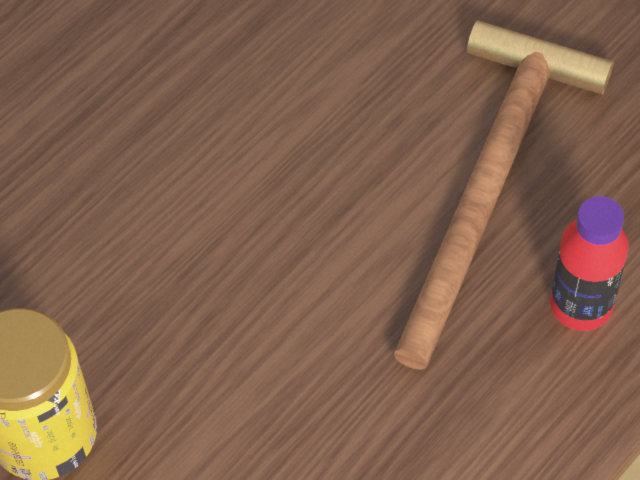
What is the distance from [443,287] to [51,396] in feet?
0.970

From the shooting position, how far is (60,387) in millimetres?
1094

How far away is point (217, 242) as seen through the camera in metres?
1.275

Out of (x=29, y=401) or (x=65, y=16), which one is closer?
(x=29, y=401)

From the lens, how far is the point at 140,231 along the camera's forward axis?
1281mm

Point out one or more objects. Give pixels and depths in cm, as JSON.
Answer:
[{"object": "hammer", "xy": [491, 169], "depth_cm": 127.3}]

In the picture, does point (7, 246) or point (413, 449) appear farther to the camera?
point (7, 246)

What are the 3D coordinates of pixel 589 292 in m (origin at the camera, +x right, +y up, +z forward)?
(0.184, -0.036, 1.183)

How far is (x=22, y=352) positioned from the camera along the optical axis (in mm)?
1093

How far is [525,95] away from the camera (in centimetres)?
130.7

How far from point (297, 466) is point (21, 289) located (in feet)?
0.808

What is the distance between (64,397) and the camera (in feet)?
3.606

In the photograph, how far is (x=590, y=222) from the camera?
113.9 cm

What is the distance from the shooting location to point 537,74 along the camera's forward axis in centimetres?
131.8

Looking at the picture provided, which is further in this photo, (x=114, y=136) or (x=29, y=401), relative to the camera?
(x=114, y=136)

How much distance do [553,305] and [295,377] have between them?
191 mm

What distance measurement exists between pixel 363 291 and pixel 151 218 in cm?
16.9

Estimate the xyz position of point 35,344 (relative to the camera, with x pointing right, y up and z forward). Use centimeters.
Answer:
(-18.0, -6.6, 109.6)
